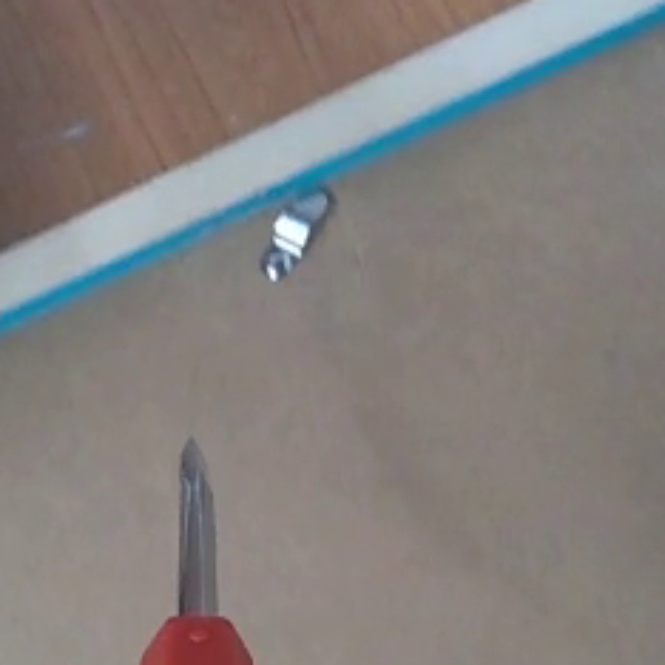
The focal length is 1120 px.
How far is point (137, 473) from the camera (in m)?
0.261
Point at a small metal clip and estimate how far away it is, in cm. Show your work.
Position in the image: (296, 225)
Edges: (268, 274), (317, 188)
Apparent size = √((317 - 268)² + (274 - 188)²) = 99 px
Real size ≈ 2.5 cm
Depth = focal length · real size / apparent size = 1120 · 2.5 / 99 = 28.3 cm
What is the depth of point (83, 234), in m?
0.277
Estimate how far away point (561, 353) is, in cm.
24.6
